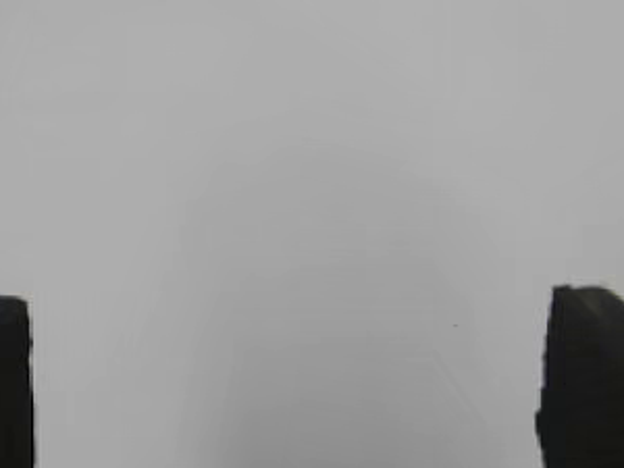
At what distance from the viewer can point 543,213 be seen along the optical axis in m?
0.409

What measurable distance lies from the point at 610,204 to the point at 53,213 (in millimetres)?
222

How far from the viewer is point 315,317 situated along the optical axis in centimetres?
38.1

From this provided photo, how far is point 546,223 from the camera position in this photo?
0.407 meters

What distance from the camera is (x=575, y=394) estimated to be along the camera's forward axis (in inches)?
4.42

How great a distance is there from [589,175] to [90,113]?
0.685 ft

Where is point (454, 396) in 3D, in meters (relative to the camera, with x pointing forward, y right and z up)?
(0.367, 0.050, -0.057)

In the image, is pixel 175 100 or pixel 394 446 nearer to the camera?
pixel 394 446

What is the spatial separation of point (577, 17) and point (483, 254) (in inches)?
5.47

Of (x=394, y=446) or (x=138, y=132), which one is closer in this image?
(x=394, y=446)

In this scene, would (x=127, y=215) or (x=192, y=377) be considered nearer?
(x=192, y=377)

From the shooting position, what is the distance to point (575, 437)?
113 millimetres

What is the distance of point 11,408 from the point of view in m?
0.112

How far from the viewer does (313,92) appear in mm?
436

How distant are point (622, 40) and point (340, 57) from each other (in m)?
0.129

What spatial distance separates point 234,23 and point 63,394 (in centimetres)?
18.4

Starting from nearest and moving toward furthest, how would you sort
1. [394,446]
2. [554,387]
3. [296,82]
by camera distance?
1. [554,387]
2. [394,446]
3. [296,82]

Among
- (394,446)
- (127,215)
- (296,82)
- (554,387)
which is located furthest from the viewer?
(296,82)

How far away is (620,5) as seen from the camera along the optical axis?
1.545 feet

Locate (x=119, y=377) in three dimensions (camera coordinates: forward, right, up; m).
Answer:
(0.366, -0.068, -0.050)

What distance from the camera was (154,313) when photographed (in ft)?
1.243

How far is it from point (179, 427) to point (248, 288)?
0.192 feet

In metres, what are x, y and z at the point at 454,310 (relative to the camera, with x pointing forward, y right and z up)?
(0.385, 0.053, -0.029)
